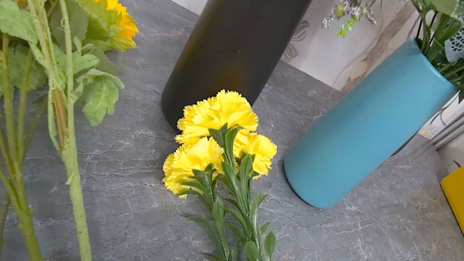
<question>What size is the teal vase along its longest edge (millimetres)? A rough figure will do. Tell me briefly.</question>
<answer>The length of the teal vase is about 199 mm.</answer>
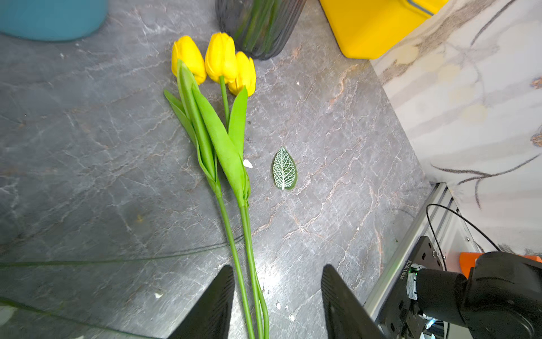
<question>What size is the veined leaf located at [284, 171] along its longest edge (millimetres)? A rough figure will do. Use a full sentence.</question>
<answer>The length of the veined leaf located at [284, 171] is about 53 mm.</answer>
